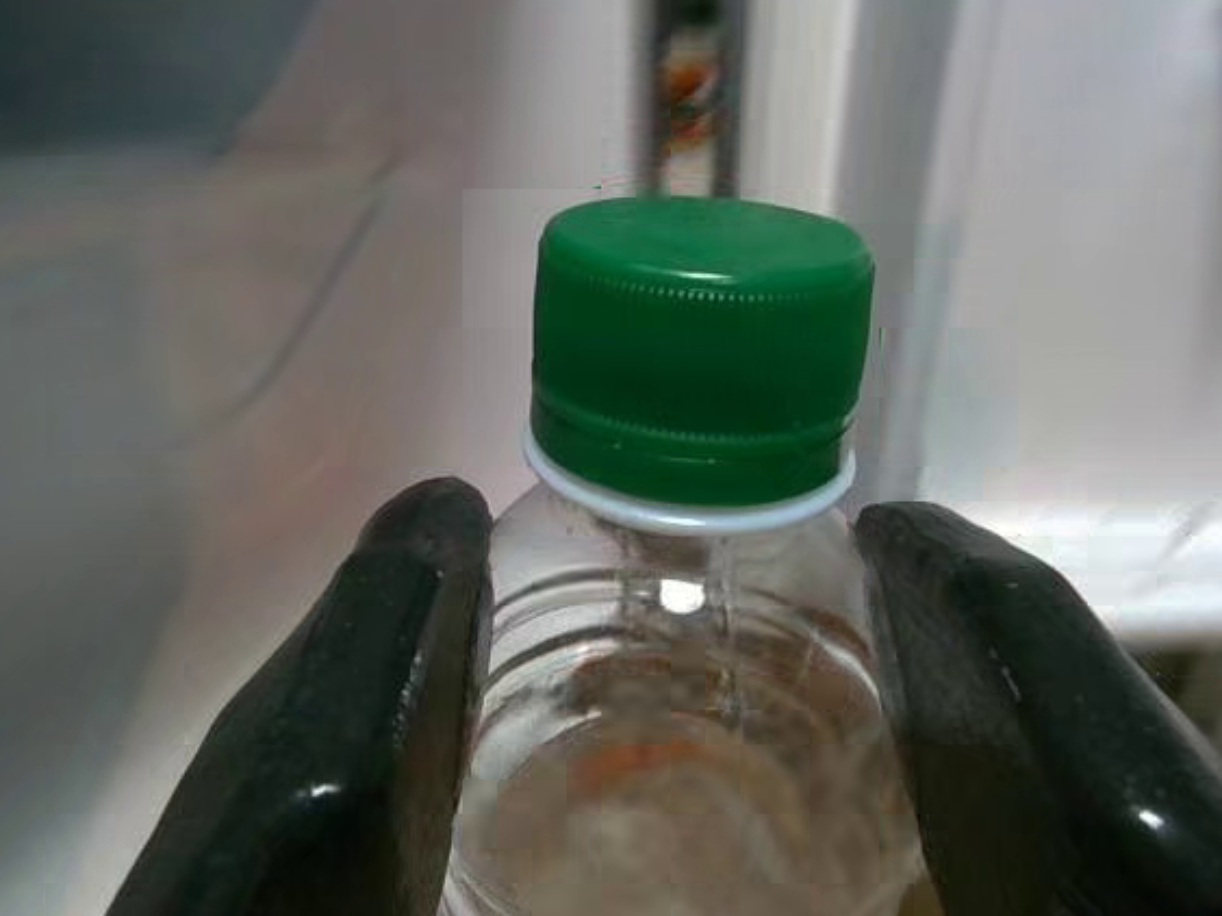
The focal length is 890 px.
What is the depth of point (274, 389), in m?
0.35
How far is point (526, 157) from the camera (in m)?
0.30
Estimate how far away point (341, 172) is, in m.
0.32
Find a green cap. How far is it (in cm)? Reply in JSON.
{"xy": [704, 341], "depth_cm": 6.7}
